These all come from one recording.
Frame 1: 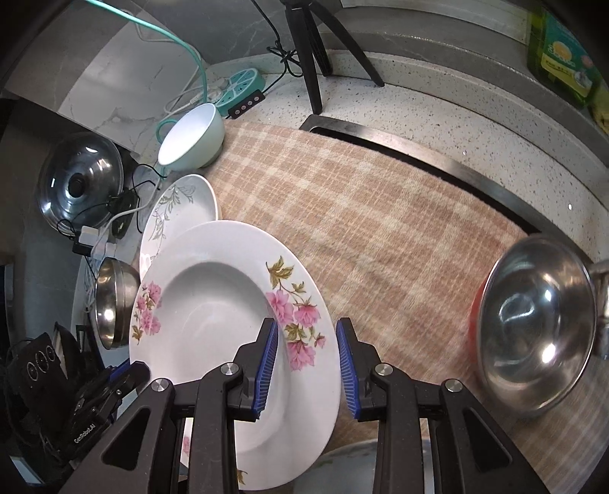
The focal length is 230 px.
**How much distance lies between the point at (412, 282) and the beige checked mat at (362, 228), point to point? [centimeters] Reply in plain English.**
Estimated: 6.0cm.

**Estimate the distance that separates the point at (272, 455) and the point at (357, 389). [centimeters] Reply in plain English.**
Best guess: 9.4cm.

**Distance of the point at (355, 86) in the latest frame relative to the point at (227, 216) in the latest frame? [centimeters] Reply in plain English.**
The distance is about 26.0cm.

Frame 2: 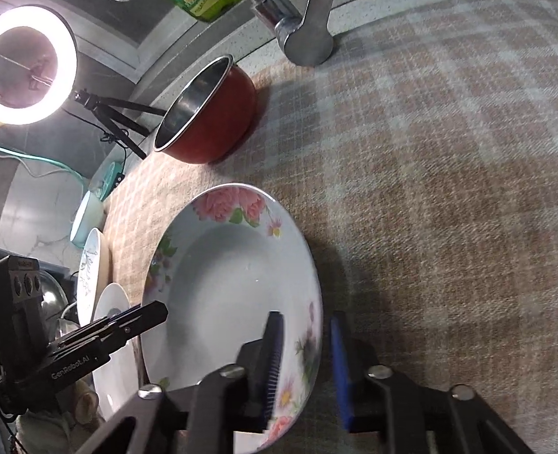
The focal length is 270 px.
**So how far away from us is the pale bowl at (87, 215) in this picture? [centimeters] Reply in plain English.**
43.8cm, roughly.

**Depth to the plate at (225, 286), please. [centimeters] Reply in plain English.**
It's about 18.9cm away.

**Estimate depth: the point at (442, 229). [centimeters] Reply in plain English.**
Depth: 11.9cm.

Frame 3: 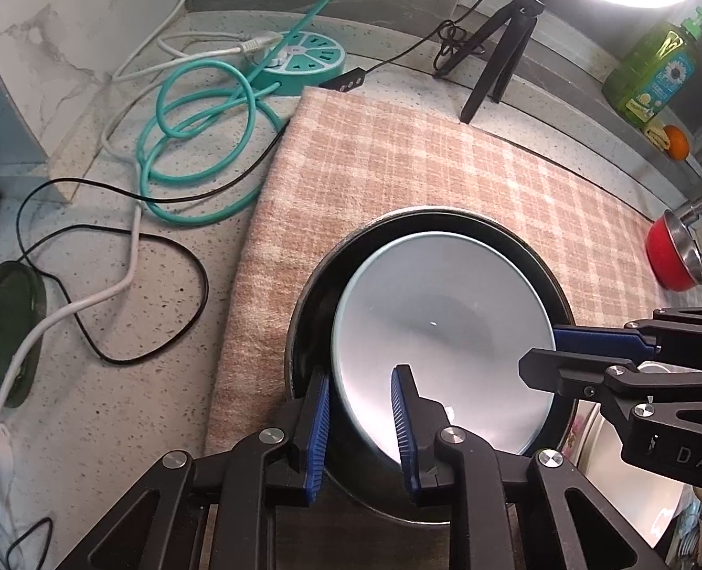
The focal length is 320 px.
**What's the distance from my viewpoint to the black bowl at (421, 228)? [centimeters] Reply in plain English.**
14.1cm from the camera.

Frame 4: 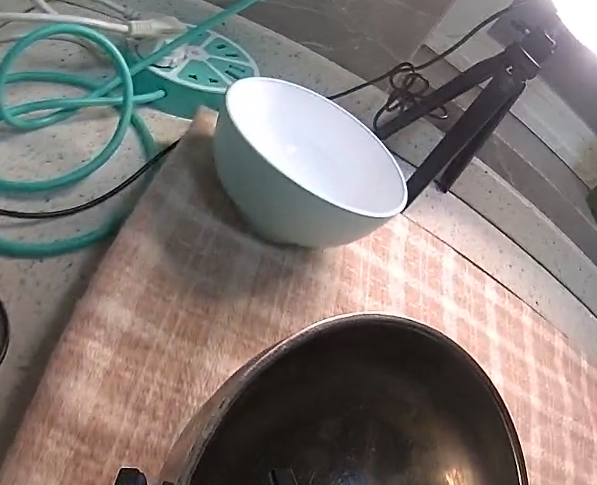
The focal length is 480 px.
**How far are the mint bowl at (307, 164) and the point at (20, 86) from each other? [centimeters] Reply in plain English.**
Close to 21.9cm.

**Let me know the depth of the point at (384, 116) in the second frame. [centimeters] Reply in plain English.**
I'd estimate 15.7cm.

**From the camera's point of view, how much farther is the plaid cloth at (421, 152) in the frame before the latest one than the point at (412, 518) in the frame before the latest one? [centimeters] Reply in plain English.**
15.3cm more distance.

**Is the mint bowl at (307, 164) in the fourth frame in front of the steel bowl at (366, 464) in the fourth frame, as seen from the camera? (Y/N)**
N.

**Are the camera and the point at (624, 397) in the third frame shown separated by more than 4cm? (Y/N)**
Y.

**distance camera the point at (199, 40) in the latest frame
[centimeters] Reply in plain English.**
39.2cm or so.

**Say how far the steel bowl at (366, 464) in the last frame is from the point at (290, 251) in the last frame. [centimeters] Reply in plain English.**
~13.6cm

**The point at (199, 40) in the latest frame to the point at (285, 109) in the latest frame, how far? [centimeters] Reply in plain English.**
It comes to 17.1cm.

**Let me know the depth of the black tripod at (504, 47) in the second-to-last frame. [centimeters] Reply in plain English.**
The depth is 24.7cm.

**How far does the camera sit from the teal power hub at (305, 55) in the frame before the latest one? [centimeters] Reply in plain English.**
Approximately 29.0cm.

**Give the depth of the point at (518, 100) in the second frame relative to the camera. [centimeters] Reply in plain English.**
Around 10.2cm.

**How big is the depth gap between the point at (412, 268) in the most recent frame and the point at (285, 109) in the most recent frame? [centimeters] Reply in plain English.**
Approximately 4.8cm.

